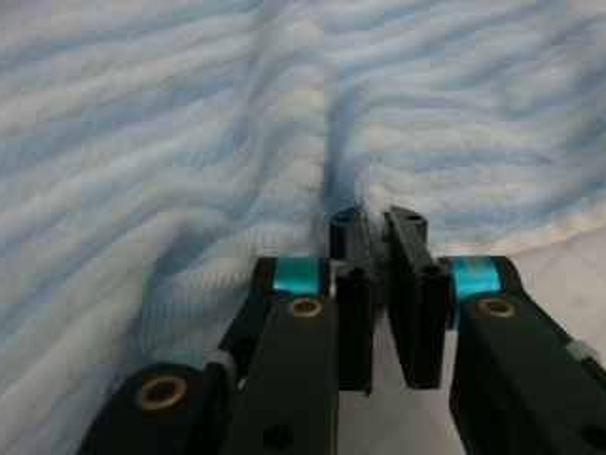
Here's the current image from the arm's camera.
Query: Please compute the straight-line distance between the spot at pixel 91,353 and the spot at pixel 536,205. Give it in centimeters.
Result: 11.6
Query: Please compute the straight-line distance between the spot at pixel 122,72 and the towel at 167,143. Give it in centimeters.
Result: 4.7
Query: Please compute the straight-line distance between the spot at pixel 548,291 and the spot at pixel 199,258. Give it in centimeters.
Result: 9.3
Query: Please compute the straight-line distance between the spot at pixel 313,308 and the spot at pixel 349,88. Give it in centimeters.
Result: 9.1
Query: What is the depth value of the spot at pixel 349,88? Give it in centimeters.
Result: 13.7
